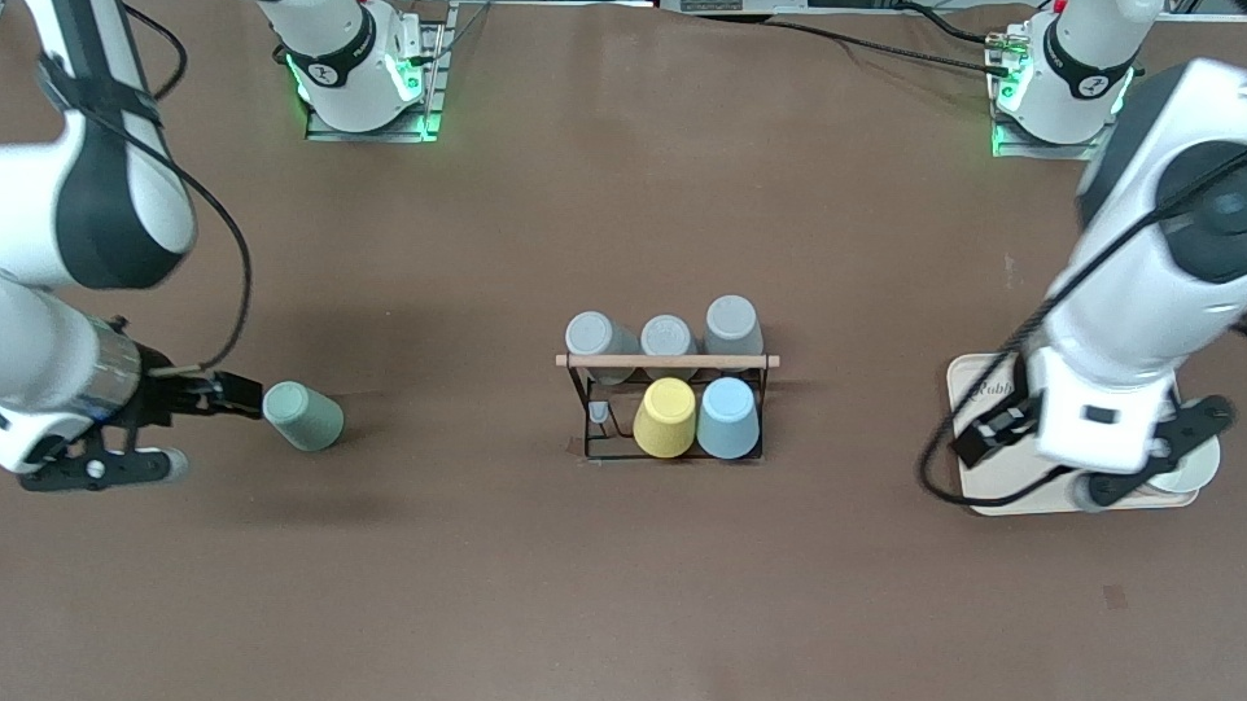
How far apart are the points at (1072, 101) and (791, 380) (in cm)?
56.0
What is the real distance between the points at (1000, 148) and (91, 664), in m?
1.397
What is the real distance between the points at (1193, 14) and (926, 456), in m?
0.883
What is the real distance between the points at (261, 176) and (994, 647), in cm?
121.3
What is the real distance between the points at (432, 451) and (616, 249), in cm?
38.1
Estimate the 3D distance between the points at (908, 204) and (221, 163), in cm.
101.7
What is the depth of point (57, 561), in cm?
106.2
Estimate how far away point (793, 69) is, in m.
1.292
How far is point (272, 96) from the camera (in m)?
1.281
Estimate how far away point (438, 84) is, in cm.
130.7
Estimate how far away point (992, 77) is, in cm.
129.6
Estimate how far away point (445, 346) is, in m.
1.160
